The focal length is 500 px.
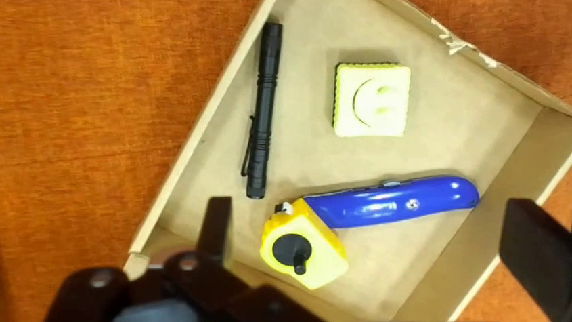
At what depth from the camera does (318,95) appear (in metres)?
0.385

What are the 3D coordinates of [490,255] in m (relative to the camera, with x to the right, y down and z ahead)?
(0.152, 0.070, 0.372)

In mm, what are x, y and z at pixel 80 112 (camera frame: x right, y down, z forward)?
(-162, -38, 388)

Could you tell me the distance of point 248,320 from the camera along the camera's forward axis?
0.089 meters

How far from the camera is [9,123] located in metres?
0.386

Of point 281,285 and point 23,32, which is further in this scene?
point 281,285

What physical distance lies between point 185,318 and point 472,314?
1.438ft

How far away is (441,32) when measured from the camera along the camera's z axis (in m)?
0.331

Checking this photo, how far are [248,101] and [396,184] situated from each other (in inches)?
5.31

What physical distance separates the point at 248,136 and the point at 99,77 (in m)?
0.123

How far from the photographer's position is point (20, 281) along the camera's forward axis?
0.426m

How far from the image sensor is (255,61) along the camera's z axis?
0.375m

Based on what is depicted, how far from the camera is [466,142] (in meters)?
0.400

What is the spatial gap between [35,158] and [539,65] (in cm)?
41.6

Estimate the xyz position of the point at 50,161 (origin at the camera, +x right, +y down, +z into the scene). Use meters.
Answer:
(-0.189, 0.000, 0.397)

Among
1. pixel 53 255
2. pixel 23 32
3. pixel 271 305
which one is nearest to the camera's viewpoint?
pixel 271 305

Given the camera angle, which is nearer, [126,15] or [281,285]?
[126,15]

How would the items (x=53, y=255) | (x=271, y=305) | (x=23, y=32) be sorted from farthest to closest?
(x=53, y=255)
(x=23, y=32)
(x=271, y=305)

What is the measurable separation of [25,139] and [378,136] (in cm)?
28.0

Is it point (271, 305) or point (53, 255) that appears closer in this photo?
point (271, 305)

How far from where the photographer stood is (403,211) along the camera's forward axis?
39.9cm

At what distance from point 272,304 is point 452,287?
33.6 cm

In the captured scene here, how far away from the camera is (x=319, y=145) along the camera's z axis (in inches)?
15.64
